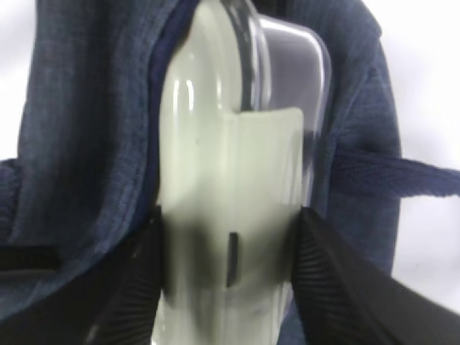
To aim straight at the lunch box located at (231, 187), how far up or down in the gripper's frame should the gripper travel? Report lengths in centimetres.
up: 2.8
